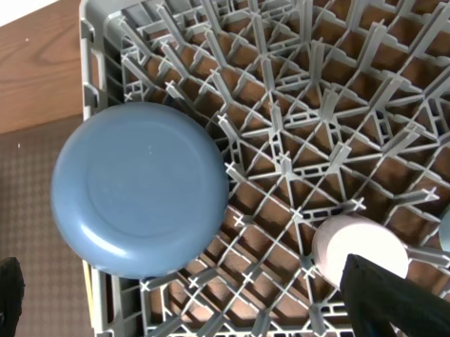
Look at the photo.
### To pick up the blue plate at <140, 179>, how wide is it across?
about 18.2cm

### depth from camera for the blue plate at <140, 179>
about 30.8cm

